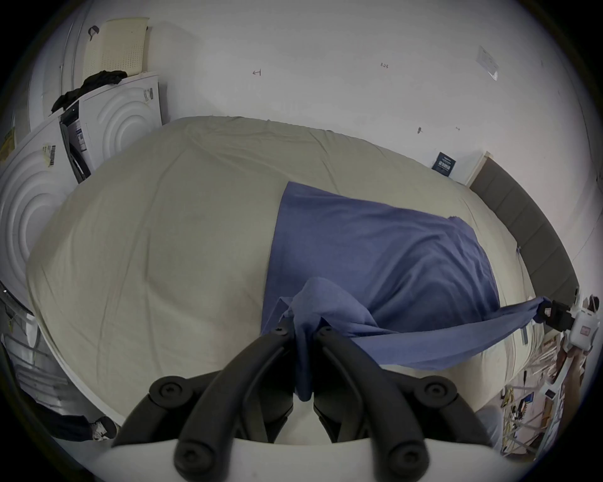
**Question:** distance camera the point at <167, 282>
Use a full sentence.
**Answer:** The photo places the point at <167, 282> at a depth of 20.0 cm.

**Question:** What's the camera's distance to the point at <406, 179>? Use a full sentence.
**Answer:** The point at <406, 179> has a depth from the camera of 57.8 cm.

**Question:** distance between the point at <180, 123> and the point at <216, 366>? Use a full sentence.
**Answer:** The Euclidean distance from the point at <180, 123> to the point at <216, 366> measures 102.2 cm.

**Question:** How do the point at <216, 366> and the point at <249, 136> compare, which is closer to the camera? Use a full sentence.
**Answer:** Of the point at <216, 366> and the point at <249, 136>, nearest the camera position is the point at <216, 366>.

